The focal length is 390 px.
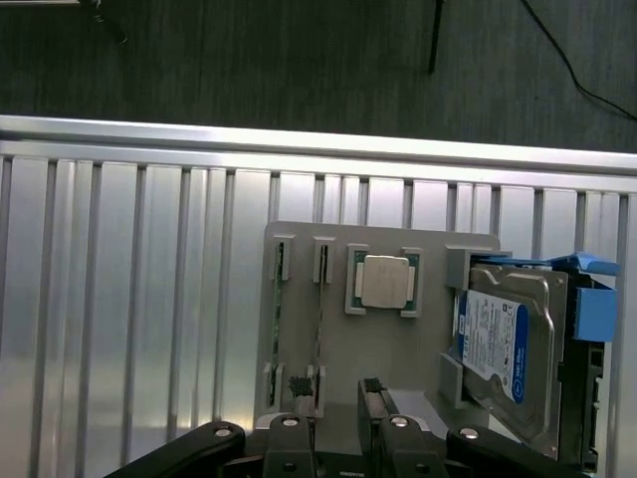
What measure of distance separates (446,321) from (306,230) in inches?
5.75

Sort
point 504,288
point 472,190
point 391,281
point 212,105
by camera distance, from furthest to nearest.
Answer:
point 212,105
point 472,190
point 391,281
point 504,288

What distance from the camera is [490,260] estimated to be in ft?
0.978

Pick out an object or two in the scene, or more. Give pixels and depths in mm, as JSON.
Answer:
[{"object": "ram", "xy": [318, 329], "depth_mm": 336}, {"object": "hard drive", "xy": [503, 344], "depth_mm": 252}, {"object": "CPU", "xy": [383, 283], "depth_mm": 329}, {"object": "grey holder", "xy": [387, 344], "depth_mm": 341}]

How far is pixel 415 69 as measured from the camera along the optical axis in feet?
3.955

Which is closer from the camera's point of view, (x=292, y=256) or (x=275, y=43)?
(x=292, y=256)

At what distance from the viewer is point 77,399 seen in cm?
34.4

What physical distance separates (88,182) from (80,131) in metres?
0.045

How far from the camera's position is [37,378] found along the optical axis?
34.4cm

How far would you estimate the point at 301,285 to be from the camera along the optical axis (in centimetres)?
34.0

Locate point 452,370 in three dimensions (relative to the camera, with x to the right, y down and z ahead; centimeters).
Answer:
(10.9, 10.3, 31.6)

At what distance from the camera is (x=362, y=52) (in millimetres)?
1200

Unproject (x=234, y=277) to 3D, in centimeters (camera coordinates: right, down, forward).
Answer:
(-7.3, 3.0, 34.6)

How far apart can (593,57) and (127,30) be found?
145.9 centimetres

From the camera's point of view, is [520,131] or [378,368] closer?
[378,368]

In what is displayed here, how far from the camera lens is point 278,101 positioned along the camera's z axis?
1184 millimetres

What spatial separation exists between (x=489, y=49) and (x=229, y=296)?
4.118ft

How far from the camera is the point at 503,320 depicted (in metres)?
0.254
